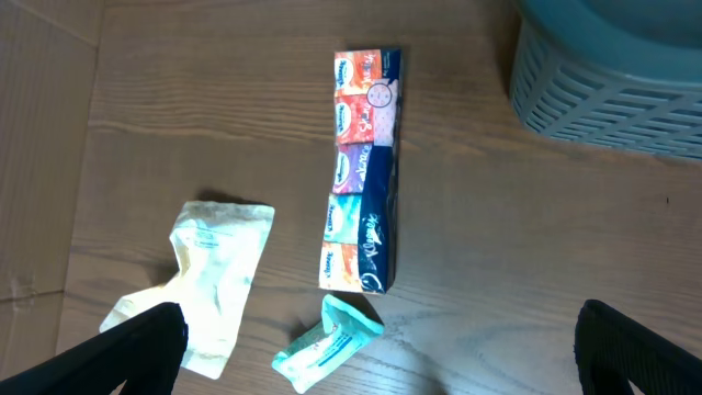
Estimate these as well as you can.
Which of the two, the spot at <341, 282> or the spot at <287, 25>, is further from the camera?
the spot at <287, 25>

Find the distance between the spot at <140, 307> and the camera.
44.4 cm

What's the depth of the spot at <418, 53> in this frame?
43.5 cm

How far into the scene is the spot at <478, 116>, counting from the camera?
41.3 cm

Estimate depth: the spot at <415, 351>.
41.4 cm

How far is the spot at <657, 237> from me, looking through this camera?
36.3 cm

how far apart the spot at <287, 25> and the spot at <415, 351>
44.7 cm

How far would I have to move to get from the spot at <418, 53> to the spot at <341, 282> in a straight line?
28.8 cm

